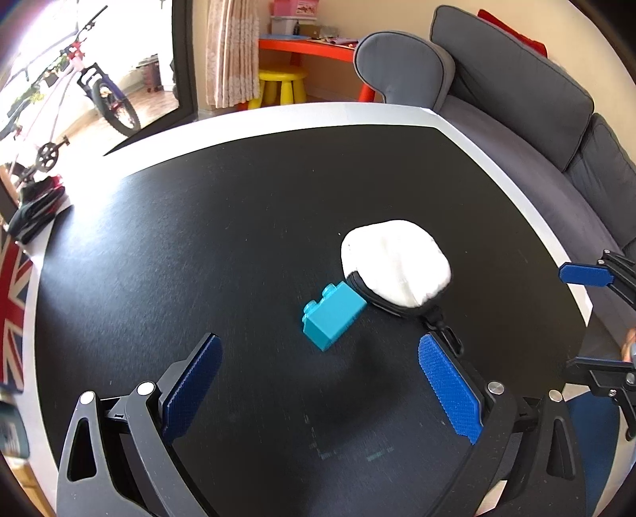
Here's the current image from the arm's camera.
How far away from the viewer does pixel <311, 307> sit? approx. 0.135 m
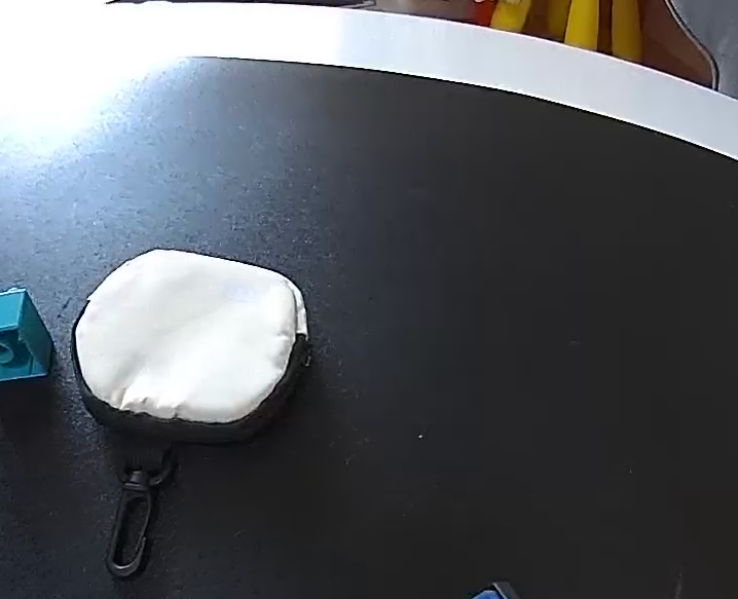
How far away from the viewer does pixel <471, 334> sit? approx. 0.242 m
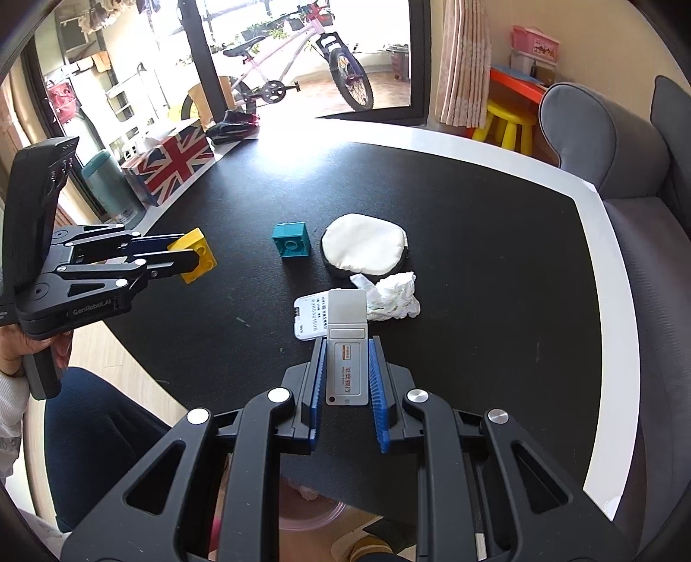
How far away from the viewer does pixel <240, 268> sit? approx. 0.277 m
